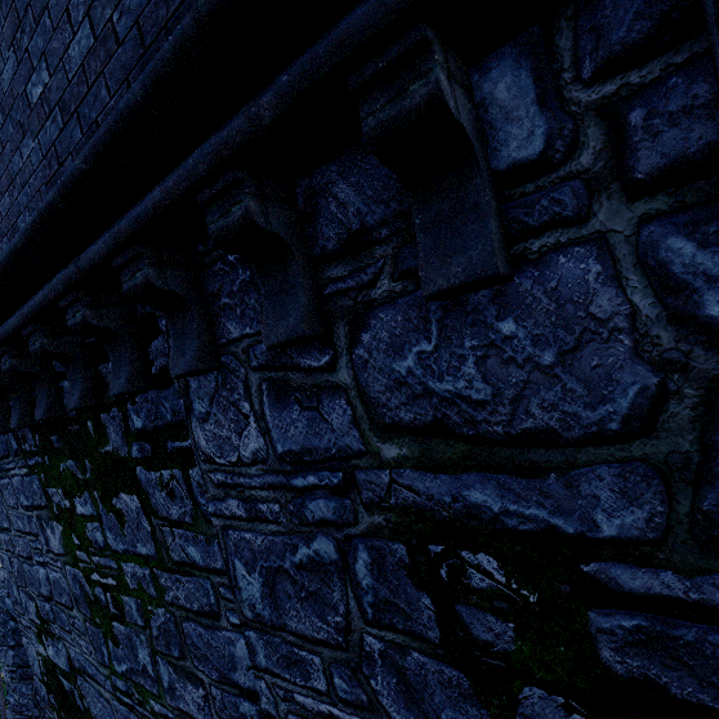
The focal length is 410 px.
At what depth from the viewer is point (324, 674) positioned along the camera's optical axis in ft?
8.96

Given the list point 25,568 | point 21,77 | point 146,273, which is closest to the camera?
point 146,273

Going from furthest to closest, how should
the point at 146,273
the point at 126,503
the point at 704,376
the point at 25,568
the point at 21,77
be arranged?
the point at 25,568 → the point at 126,503 → the point at 21,77 → the point at 146,273 → the point at 704,376

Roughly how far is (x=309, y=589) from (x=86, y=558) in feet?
13.0

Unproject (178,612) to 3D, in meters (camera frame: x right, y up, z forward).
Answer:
(-1.71, -2.40, 3.85)

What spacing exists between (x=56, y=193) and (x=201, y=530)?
2.60 meters

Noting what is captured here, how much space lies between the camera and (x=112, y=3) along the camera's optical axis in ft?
6.84

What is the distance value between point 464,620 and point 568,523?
31.7 inches

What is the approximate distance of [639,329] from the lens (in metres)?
1.43

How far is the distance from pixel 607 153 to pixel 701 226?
0.38m

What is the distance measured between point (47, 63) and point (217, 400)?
2.26m

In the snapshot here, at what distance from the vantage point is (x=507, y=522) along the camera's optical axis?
1.81 metres

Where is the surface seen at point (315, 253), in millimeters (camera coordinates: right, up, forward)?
(-236, 563, 2228)

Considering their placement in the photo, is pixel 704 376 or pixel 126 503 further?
pixel 126 503

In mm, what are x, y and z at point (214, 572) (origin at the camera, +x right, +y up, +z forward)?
(-1190, -1758, 3353)

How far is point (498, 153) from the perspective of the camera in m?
1.62

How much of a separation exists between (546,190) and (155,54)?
6.06 feet

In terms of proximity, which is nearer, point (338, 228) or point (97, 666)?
point (338, 228)

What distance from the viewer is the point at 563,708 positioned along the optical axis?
178 centimetres

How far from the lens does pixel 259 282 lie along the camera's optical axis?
232cm

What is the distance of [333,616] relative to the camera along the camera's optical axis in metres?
2.59

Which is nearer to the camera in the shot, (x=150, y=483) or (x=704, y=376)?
(x=704, y=376)

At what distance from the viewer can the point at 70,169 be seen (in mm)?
2485
